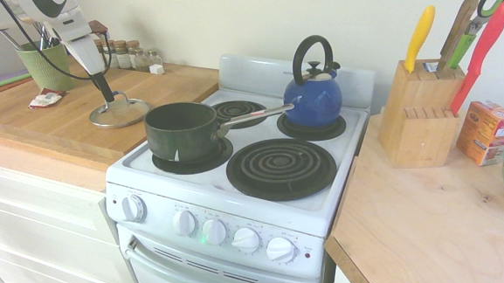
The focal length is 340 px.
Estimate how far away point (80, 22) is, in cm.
73.3
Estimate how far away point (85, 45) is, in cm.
73.7
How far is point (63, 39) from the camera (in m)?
0.71
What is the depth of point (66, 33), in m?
0.71
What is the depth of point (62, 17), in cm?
73.0
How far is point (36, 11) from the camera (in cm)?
63.5
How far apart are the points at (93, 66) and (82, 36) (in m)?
0.07
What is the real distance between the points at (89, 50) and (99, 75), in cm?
8.0
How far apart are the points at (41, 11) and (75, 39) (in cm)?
9.8
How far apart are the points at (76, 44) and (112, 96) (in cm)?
16.0
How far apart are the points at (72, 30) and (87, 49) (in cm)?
4.5
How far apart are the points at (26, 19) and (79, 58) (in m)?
0.11
